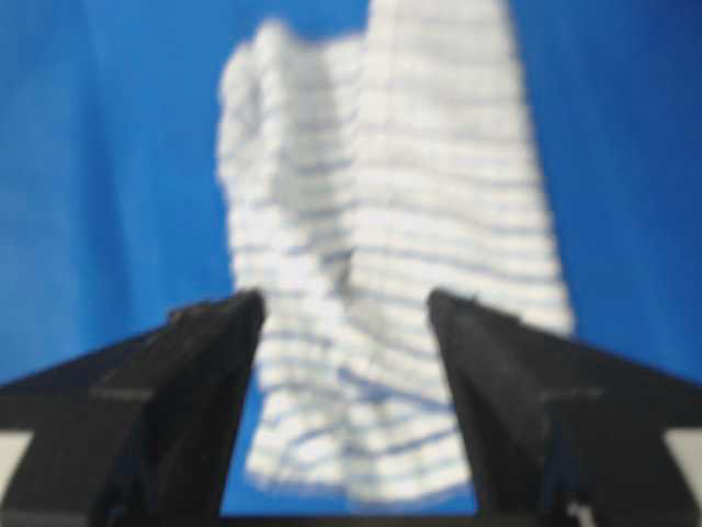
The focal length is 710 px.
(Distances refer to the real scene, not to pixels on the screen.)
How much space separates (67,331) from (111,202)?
0.077 m

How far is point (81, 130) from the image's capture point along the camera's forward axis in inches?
16.60

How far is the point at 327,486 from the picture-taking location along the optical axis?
0.368 metres

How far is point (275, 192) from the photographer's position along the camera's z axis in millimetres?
406

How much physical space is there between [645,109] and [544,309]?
15.2 cm

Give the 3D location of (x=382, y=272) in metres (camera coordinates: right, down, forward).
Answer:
(0.020, -0.001, 0.389)

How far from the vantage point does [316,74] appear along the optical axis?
434 millimetres

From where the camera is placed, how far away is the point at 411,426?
362 mm

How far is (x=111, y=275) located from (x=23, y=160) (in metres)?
0.090

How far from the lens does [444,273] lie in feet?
1.278

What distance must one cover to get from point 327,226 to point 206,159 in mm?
83

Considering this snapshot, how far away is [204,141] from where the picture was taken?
1.383 feet

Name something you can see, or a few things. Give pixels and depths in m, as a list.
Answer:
- towel (395, 220): 0.402 m

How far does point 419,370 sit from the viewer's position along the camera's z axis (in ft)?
1.199

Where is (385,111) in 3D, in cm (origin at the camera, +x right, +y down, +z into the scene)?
(2.4, -9.8, 42.8)
